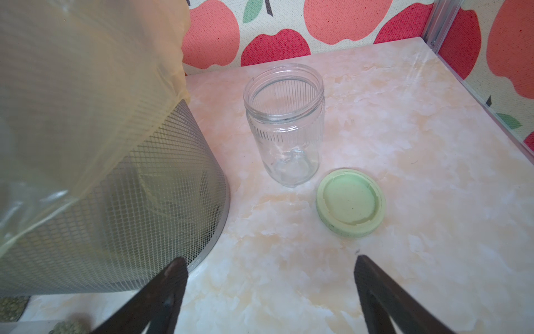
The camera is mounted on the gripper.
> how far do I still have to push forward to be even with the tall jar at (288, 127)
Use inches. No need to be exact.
It's 4 inches.
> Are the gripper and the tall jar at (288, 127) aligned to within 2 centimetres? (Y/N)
N.
